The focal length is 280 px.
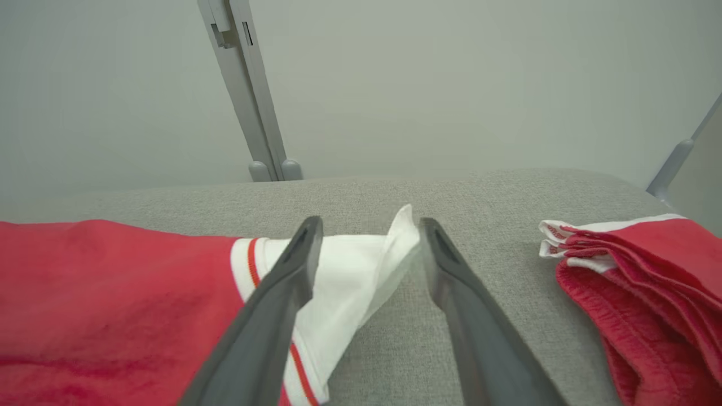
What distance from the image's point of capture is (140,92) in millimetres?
514

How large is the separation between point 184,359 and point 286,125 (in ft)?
1.624

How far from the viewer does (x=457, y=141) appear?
1.958ft

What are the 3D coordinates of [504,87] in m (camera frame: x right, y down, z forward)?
(0.278, -0.222, 0.532)

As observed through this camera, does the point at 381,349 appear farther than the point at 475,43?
No

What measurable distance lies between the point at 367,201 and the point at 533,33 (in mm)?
463

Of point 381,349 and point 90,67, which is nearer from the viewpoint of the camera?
point 381,349

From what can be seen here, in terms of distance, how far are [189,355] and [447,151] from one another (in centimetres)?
57.9

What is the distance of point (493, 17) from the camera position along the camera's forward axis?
18.19 inches

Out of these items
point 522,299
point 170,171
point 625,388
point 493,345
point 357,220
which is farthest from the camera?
point 170,171

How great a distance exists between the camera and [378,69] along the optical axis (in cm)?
50.5

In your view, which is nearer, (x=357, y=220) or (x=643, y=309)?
(x=643, y=309)

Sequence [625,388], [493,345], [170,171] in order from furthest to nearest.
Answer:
[170,171]
[625,388]
[493,345]

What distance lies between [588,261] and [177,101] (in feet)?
2.130

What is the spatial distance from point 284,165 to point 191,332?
513 millimetres

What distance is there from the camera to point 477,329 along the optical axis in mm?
65

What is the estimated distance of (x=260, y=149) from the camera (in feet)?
1.975

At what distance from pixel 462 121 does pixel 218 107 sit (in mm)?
488

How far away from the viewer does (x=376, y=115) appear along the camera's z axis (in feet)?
1.826

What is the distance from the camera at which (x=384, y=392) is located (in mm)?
149

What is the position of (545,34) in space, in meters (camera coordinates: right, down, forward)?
(0.327, -0.298, 0.480)

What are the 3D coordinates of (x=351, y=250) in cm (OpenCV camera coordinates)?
(-0.4, 2.5, 14.6)

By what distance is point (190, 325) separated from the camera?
138mm
